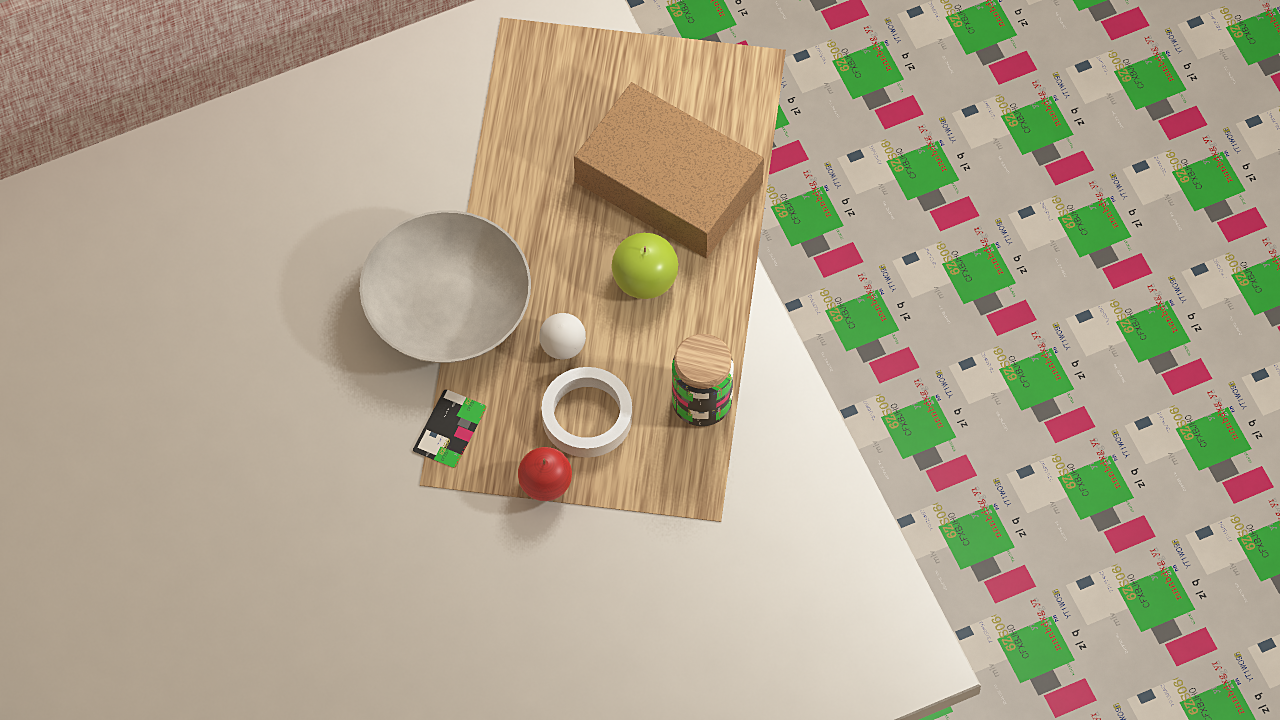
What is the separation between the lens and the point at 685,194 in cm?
478.4

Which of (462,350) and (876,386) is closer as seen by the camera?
(462,350)

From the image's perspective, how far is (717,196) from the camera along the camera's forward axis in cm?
478.2

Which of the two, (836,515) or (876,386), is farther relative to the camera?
(876,386)

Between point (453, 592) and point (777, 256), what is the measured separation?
3.692 feet

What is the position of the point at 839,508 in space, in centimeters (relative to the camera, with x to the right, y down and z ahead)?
(22.4, 16.7, 467.4)

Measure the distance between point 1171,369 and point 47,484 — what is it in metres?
1.61

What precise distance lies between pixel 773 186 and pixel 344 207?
3.161 feet

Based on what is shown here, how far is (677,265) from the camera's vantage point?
4765 millimetres

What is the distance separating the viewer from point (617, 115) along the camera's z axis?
15.849 feet

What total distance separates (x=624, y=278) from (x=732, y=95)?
0.998ft

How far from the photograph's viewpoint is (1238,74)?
5.73 meters

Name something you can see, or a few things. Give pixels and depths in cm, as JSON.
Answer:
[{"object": "card", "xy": [449, 428], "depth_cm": 471.8}, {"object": "bowl", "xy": [445, 286], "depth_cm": 479.6}]

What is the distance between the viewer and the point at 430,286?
4.80m

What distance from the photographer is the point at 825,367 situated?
5.53 meters

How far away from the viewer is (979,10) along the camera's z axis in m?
5.78

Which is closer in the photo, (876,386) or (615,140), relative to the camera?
(615,140)

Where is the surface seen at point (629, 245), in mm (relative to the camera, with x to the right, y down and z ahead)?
(-12, -131, 4749)
